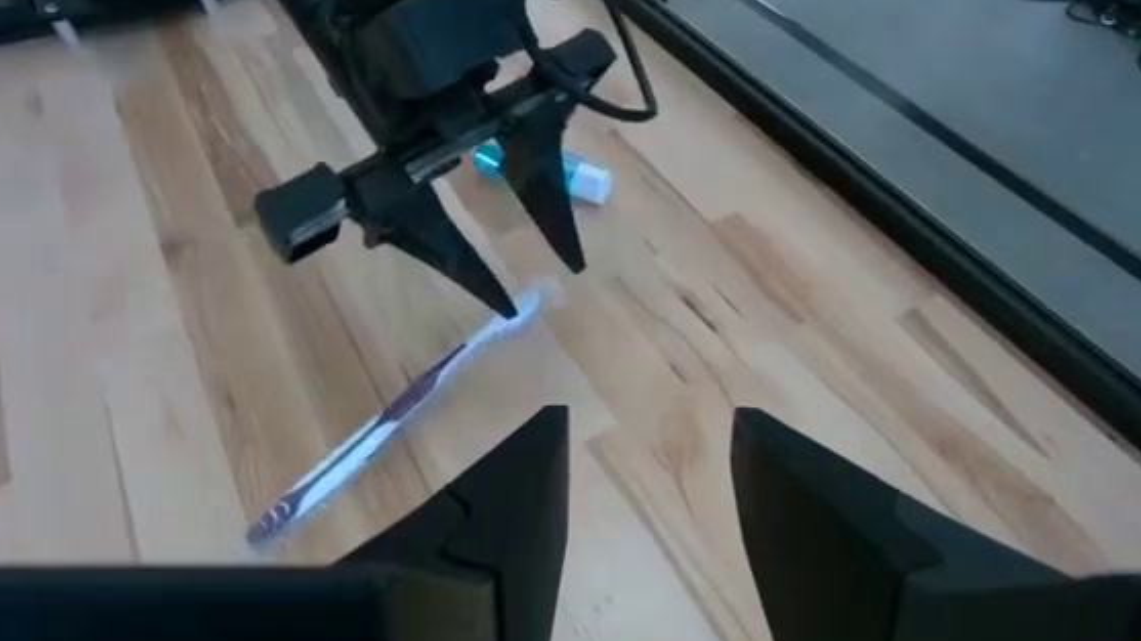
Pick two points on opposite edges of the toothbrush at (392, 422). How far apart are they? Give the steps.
Physical span ~ 19.4 cm
Endpoints: (251, 546), (541, 293)
Span in pixels = sqrt((541 - 251)**2 + (546 - 293)**2) = 385 px
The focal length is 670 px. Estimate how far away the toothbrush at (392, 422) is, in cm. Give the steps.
Depth = focal length * physical span / span in pixels = 670 * 19.4 / 385 = 33.8 cm
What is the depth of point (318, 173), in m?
0.269
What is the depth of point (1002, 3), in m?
2.497
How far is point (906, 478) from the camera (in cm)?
33.1
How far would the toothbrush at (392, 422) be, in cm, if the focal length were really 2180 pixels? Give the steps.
Depth = focal length * physical span / span in pixels = 2180 * 19.4 / 385 = 109.8 cm
